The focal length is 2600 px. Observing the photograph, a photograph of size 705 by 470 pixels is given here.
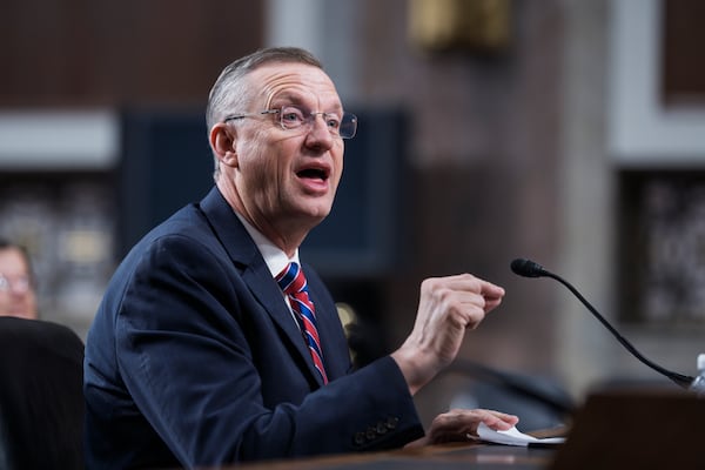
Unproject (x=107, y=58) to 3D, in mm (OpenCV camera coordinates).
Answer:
(-1711, -1235, 18156)

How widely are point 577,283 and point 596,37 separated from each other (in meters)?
1.47

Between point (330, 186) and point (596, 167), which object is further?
point (596, 167)

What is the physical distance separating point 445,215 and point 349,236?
4.25 ft

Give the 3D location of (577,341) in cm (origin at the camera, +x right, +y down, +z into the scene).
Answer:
(134, 63, 1552)

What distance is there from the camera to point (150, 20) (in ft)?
59.4

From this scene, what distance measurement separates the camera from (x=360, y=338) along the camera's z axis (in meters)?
11.2

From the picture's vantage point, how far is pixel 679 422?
121 inches

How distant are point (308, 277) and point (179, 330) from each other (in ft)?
4.79

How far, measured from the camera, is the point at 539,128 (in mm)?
15914

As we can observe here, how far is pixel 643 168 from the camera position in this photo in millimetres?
15742

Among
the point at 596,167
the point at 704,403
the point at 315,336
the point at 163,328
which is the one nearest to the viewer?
the point at 704,403

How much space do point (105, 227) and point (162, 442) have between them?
45.6 ft

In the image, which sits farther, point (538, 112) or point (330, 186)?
point (538, 112)

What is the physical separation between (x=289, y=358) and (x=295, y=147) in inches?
21.8

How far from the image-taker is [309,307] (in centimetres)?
519

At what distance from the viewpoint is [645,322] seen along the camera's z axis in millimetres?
15687

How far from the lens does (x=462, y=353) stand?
16578 millimetres

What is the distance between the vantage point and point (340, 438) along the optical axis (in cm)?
423

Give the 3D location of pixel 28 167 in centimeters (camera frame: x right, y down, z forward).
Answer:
(-227, -47, 1820)

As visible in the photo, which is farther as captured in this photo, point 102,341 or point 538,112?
point 538,112

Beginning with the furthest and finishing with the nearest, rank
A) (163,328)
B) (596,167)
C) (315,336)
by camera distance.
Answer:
(596,167)
(315,336)
(163,328)

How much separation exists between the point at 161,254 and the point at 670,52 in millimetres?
11252
